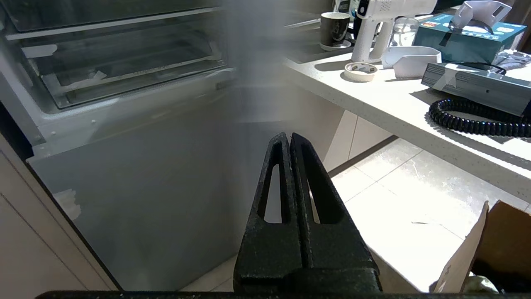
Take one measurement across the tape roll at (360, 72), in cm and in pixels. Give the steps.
Actual size ≈ 8.7 cm
Edges: (343, 72), (376, 72)
Size in pixels = 376 − 343 = 33 px
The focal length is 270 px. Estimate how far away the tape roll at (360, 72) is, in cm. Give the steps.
Distance = focal length × actual size / size in pixels = 270 × 8.7 / 33 = 71.2 cm
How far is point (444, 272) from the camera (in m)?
1.049
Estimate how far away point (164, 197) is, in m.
0.750
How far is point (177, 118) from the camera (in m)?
0.651
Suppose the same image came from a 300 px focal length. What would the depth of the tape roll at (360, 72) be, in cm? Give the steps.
Distance = focal length × actual size / size in pixels = 300 × 8.7 / 33 = 79.1 cm
